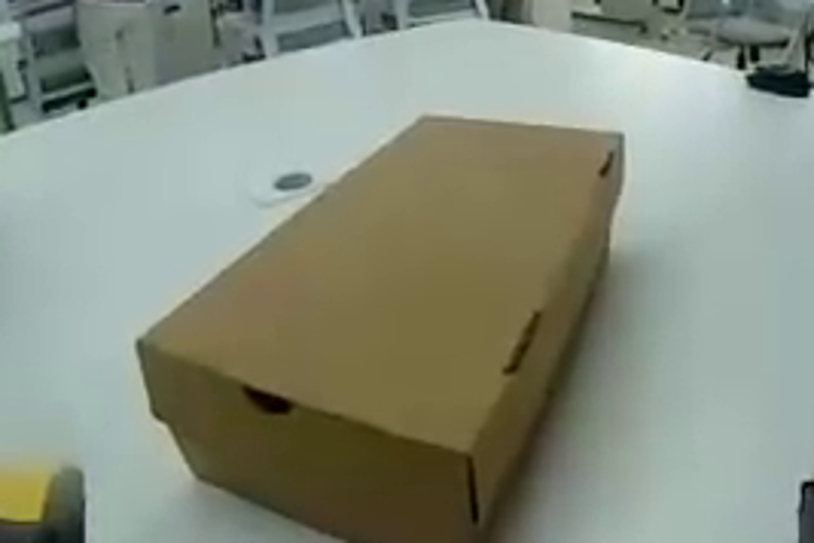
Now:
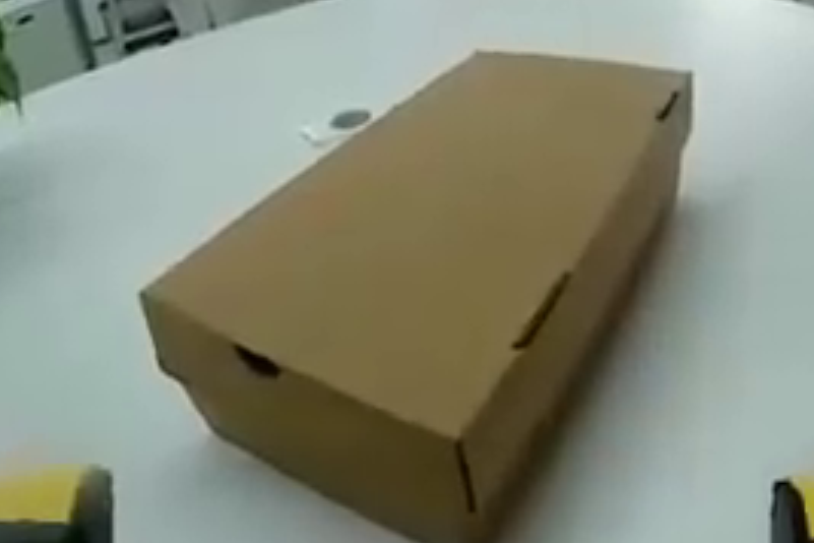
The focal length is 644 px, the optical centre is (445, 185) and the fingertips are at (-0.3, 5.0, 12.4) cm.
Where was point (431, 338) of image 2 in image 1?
[430, 369]
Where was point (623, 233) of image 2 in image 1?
[578, 277]
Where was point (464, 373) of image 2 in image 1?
[466, 397]
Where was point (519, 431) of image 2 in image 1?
[508, 451]
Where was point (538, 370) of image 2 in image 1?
[523, 395]
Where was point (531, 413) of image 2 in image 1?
[516, 435]
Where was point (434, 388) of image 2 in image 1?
[441, 412]
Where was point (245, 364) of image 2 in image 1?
[253, 404]
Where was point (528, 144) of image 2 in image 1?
[486, 204]
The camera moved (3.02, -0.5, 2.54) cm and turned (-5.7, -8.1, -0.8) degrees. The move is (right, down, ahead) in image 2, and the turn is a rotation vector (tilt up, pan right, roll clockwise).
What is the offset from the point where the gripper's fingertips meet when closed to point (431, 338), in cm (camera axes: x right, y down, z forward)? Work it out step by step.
Match in image 1: (430, 369)
Lens distortion: small
With the camera's turn undone = (430, 369) rotated by (5.7, 8.1, 0.8) degrees = (519, 303)
Shift in x = 519 - 431 = 88 px
Pixels from centre = 519 - 445 = 74 px
Depth = (focal length * move right - pixels from centre * move ahead) / shift = (644 * 3.02 - 74 * 2.54) / 88 = (1944.88 - 187.96) / 88 = 1756.92 / 88 = 20.0 cm
Right of the camera = (x - centre x) * depth / focal length = (431 - 445) * 20.0 / 644 = -0.4 cm
Down from the camera = (y - centre y) * depth / focal length = (338 - 185) * 20.0 / 644 = 4.8 cm
From the fingertips = (right, down, depth) - fingertips = (-0.4, 4.8, 20.0) - (-0.3, 5.0, 12.4) = (-0.1, -0.2, 7.6) cm
Between the fingers? no
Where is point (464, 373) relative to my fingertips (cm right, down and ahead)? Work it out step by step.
Match in image 1: (466, 397)
Lens distortion: small
With the camera's turn undone = (466, 397) rotated by (5.7, 8.1, 0.8) degrees = (554, 331)
Shift in x = 554 - 464 = 90 px
Pixels from centre = 554 - 445 = 109 px
Depth = (focal length * move right - pixels from centre * move ahead) / shift = (644 * 3.02 - 109 * 2.54) / 90 = (1944.88 - 276.86) / 90 = 1668.02 / 90 = 18.5 cm
Right of the camera = (x - centre x) * depth / focal length = (464 - 445) * 18.5 / 644 = 0.5 cm
Down from the camera = (y - centre y) * depth / focal length = (373 - 185) * 18.5 / 644 = 5.4 cm
From the fingertips = (right, down, depth) - fingertips = (0.5, 5.4, 18.5) - (-0.3, 5.0, 12.4) = (0.8, 0.4, 6.1) cm
Between the fingers? no
